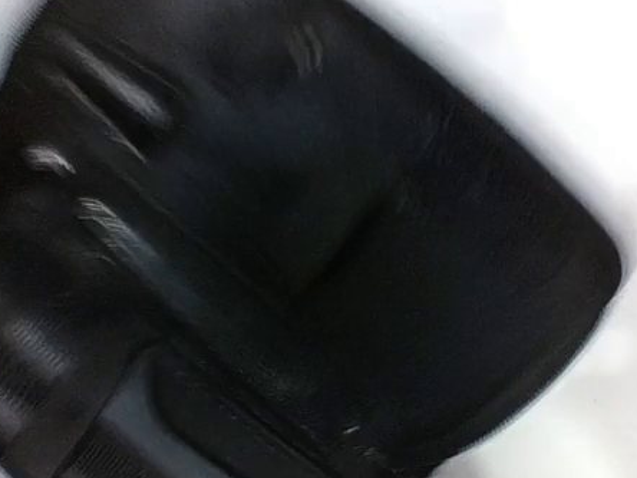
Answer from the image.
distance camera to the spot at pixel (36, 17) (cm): 15.8
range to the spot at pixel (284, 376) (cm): 15.2
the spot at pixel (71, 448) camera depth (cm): 14.5
